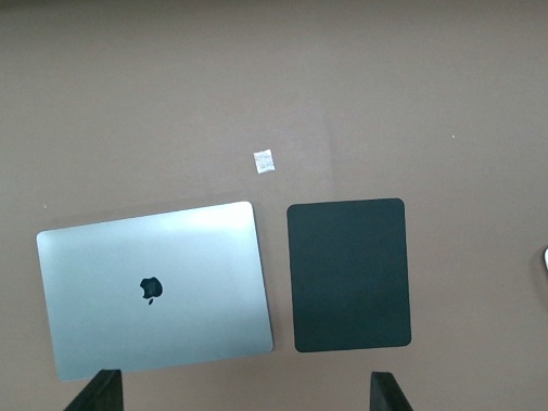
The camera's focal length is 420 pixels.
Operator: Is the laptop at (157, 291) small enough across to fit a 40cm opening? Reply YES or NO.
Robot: YES
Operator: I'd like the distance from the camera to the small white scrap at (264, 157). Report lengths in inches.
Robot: ~23.0in
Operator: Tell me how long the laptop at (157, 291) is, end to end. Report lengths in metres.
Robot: ~0.301m
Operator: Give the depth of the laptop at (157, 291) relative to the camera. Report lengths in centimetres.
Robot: ~57.6cm
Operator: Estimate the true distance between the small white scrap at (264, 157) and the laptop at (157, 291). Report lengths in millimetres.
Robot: ~235mm
